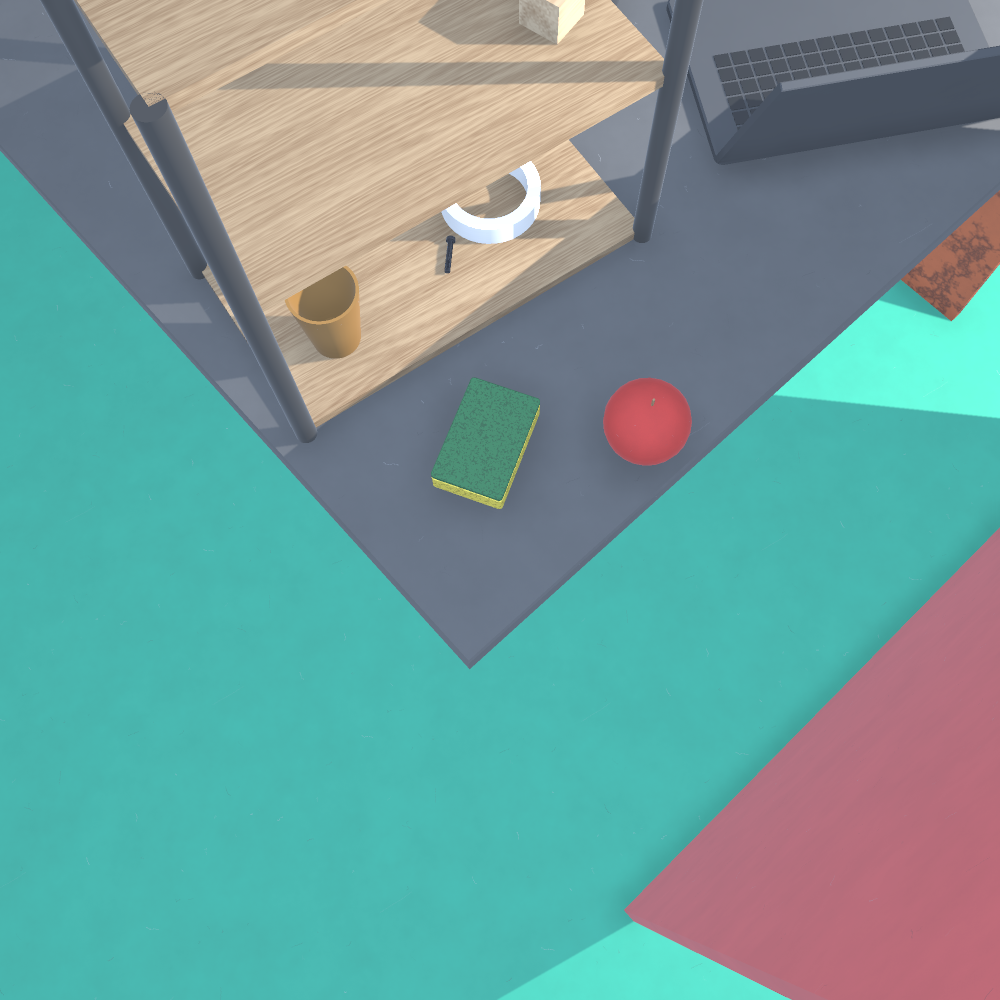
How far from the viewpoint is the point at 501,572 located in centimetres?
91.4

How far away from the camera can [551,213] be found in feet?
3.37

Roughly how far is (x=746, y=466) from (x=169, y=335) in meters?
0.97

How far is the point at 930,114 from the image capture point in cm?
101.1

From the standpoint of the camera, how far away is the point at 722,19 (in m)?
1.11

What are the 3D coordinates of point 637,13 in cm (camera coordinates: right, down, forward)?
(15.2, -53.7, 112.6)

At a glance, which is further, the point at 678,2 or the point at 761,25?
the point at 761,25

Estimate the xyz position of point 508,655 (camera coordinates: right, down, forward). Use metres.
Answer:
(0.013, 0.237, 1.554)

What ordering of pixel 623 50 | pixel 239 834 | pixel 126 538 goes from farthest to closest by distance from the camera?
pixel 126 538 > pixel 239 834 > pixel 623 50

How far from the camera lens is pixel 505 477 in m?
0.91

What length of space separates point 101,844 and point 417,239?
100.9 centimetres

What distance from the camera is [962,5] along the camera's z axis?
110.8 cm

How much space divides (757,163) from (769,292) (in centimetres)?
15.3

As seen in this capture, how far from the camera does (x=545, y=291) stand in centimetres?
101.0

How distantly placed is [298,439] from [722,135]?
21.13 inches

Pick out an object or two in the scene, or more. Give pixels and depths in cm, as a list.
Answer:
- cup [329,306]: 97.2 cm
- sponge [486,442]: 92.5 cm

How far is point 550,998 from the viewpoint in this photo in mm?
1396

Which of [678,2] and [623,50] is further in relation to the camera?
[623,50]
